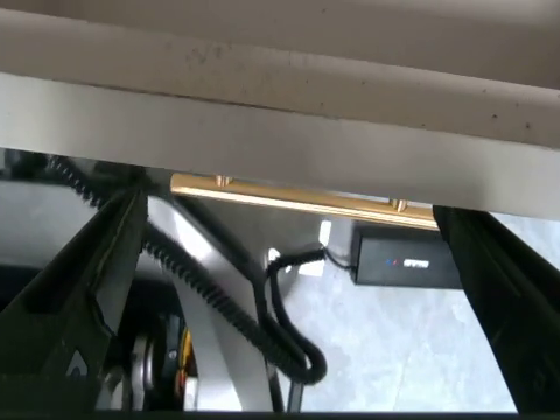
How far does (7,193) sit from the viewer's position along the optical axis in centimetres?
44.0

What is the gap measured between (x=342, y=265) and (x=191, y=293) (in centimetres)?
34.6

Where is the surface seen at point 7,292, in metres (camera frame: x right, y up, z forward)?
(-0.356, -0.108, 0.486)

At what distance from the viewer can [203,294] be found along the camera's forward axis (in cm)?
44.9

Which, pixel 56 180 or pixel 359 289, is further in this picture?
pixel 359 289

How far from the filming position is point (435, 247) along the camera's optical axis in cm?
71.6

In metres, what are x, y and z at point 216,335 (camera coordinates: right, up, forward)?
(-0.079, -0.156, 0.473)

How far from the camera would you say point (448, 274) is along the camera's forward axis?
28.87 inches

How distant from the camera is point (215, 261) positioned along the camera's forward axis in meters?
0.46

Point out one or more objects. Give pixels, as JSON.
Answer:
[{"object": "gold handle", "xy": [301, 200]}]

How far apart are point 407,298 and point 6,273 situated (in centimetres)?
66.5

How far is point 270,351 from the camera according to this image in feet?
1.59

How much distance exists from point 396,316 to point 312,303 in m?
0.17

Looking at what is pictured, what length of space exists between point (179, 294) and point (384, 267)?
0.41m

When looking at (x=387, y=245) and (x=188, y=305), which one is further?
(x=387, y=245)

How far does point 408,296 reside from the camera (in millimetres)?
752

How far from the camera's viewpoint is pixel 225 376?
0.49 metres
